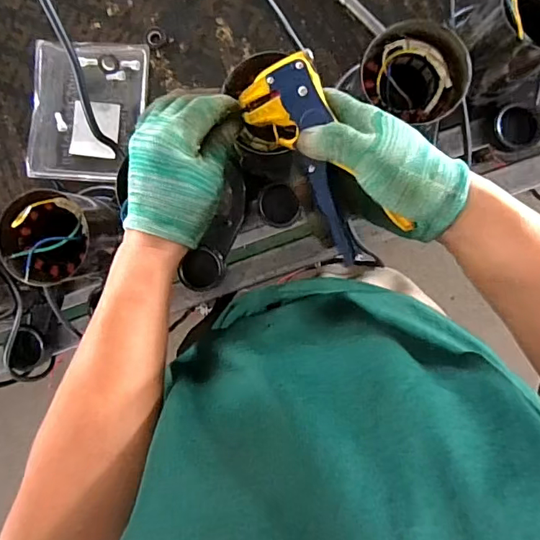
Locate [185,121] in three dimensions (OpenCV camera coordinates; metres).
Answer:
(-0.065, -0.115, 0.356)

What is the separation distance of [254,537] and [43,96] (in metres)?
0.55

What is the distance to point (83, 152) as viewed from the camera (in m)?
0.59

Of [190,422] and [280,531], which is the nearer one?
[280,531]

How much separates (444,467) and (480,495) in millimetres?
20

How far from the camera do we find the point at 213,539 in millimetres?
241

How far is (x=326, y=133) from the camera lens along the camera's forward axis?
1.129 ft

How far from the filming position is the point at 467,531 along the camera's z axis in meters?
0.21

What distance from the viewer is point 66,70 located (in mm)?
576

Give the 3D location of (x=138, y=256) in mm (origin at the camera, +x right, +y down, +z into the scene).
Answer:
(-103, -12, 368)

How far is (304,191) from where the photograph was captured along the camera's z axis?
0.38 m

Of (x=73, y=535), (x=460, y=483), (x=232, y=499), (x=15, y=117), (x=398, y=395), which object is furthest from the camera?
(x=15, y=117)

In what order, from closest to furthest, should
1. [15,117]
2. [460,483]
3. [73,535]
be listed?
1. [460,483]
2. [73,535]
3. [15,117]

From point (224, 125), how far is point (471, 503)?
305 millimetres

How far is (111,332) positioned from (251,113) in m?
0.21

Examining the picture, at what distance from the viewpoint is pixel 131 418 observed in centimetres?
36.0

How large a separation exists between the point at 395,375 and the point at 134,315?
190 mm

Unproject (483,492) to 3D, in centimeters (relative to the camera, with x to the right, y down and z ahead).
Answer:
(9.1, 9.4, 22.7)

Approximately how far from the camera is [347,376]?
0.32 meters

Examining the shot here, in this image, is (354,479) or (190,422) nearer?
(354,479)

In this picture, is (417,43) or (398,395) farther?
(417,43)

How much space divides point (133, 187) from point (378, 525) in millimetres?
280

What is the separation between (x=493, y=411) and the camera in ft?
0.96
